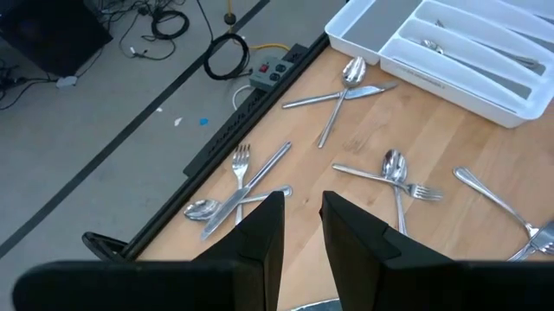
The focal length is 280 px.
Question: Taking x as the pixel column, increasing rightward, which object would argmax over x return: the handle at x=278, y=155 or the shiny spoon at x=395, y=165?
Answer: the shiny spoon

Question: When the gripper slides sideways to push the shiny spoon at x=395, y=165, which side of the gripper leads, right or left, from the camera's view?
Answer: right

